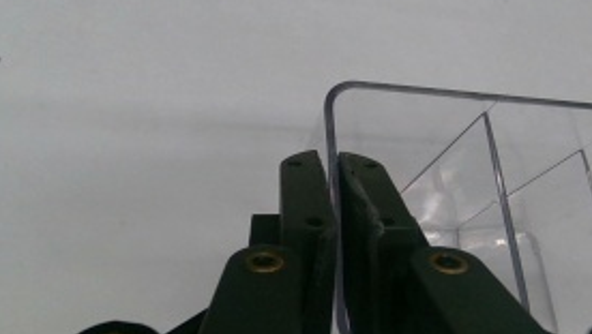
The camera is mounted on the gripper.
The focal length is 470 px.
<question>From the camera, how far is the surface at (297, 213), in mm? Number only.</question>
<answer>87</answer>
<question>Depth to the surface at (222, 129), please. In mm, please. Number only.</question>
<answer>212</answer>
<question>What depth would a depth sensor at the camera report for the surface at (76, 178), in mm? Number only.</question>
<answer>191</answer>
